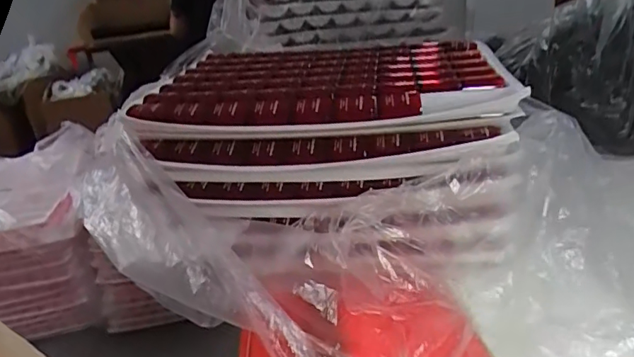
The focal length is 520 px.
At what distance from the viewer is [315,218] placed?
0.517 metres

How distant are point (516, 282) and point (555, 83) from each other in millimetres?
380

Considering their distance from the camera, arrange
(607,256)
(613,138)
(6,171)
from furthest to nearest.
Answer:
(6,171), (613,138), (607,256)

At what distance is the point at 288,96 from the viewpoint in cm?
52.5

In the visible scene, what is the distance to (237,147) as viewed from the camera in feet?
1.702

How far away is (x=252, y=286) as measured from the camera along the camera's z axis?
43.9cm

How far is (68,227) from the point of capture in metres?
1.527

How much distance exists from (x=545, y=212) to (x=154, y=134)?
383mm

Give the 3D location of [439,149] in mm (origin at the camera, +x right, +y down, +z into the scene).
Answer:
(108, -26, 463)

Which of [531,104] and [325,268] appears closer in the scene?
[325,268]

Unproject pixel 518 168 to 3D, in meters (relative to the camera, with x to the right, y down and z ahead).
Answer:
(0.181, -0.009, 0.470)

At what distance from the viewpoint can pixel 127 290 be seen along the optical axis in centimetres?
158.4

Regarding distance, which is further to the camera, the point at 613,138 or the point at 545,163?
the point at 613,138

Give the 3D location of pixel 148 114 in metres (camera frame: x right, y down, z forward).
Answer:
(-0.164, -0.062, 0.507)

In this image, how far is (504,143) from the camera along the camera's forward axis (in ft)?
1.499

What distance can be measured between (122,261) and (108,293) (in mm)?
1194

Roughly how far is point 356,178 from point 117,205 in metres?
0.259

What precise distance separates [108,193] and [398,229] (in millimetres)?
326

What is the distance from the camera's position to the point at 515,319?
18.99 inches

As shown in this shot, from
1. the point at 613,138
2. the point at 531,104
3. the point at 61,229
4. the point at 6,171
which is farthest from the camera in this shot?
the point at 6,171

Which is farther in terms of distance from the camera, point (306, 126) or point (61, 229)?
point (61, 229)

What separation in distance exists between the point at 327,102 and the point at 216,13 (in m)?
0.703

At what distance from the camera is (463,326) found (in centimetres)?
45.7
